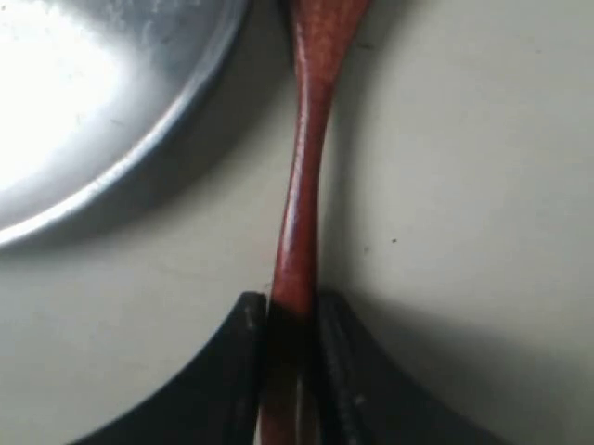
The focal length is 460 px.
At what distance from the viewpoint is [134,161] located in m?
0.11

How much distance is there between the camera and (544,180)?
0.412 ft

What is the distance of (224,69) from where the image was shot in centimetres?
12.9

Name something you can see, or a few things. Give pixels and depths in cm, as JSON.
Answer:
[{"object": "dark wooden spoon", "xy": [306, 177], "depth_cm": 10.7}, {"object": "wide flat steel plate", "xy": [84, 93], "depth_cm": 12.7}]

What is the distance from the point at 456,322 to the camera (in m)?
0.13

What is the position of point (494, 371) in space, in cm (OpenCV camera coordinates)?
(5.4, 4.6, 12.6)

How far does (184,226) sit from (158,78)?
4.1 cm

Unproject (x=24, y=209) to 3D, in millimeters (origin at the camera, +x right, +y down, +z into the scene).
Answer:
(-71, 1, 120)

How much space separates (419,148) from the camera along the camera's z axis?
0.13 meters

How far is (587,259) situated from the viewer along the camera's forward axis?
12.5 cm

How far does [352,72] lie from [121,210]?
0.08 meters

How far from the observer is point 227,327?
0.313 feet

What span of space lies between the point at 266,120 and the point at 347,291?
53 millimetres

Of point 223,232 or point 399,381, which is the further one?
point 223,232

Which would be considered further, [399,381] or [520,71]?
[520,71]

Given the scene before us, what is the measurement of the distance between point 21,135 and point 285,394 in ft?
0.33

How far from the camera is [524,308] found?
0.412 ft

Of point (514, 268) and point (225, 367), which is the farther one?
point (514, 268)
